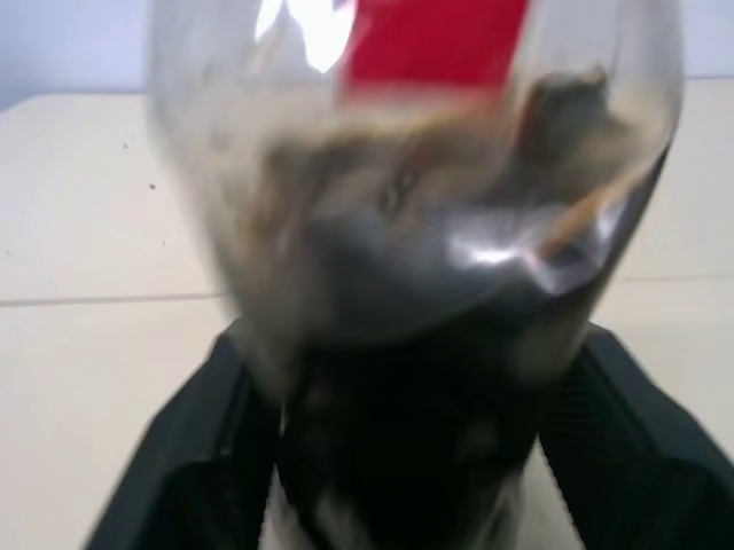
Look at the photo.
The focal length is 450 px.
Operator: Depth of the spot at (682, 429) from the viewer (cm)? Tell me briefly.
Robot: From where the picture was taken, the spot at (682, 429) is about 6.2 cm away.
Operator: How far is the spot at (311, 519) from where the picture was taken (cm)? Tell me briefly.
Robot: In this image, the depth of the spot at (311, 519) is roughly 6.7 cm.
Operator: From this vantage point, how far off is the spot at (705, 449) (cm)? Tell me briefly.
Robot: From the viewpoint of this photo, the spot at (705, 449) is 6.1 cm away.
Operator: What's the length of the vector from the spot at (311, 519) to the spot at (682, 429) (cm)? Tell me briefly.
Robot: A string stretched from the spot at (311, 519) to the spot at (682, 429) would measure 5.5 cm.
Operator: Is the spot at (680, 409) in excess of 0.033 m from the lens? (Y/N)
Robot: Y
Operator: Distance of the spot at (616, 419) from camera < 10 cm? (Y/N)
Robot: Y
